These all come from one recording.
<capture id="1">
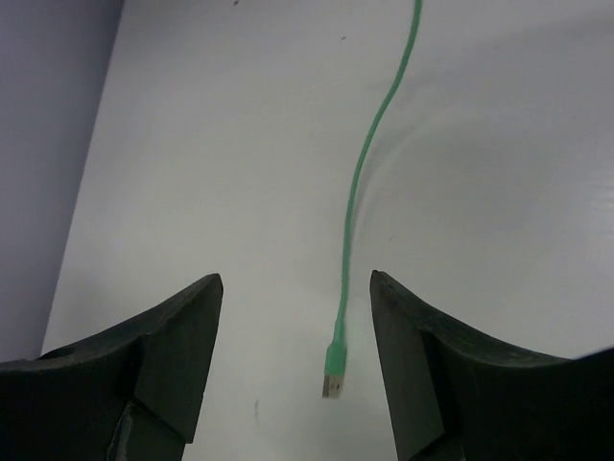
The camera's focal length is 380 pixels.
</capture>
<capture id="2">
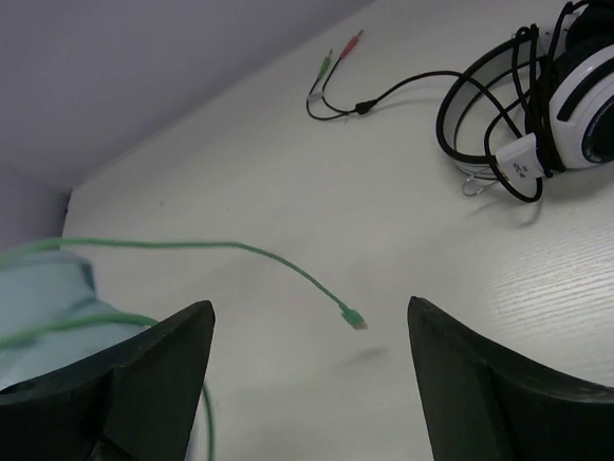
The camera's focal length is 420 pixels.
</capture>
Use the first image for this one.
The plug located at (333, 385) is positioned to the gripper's right.
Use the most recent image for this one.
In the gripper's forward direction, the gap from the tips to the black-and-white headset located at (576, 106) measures 19.7 cm.
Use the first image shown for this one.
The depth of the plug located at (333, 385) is 22.3 cm.
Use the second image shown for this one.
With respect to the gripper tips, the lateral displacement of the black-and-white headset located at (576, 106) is 19.1 cm right.
